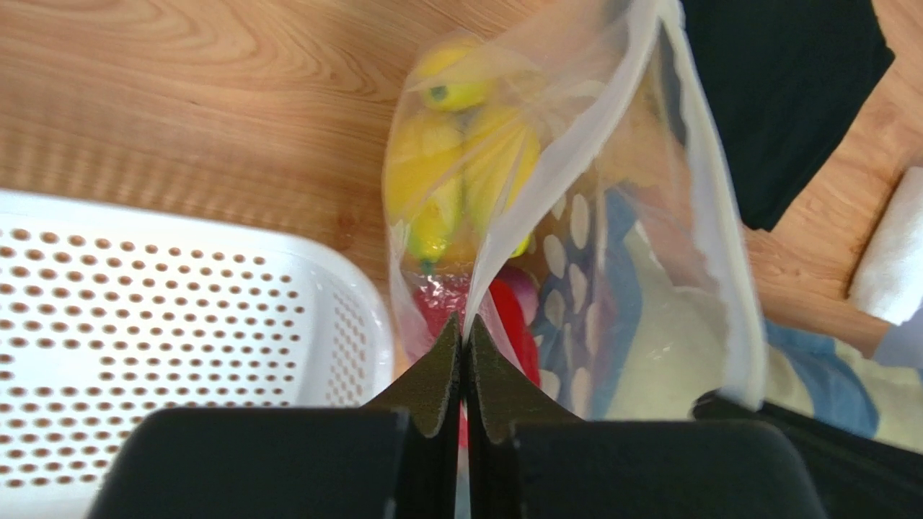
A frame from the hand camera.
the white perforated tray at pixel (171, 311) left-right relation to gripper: Left
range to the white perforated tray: 29.3 cm
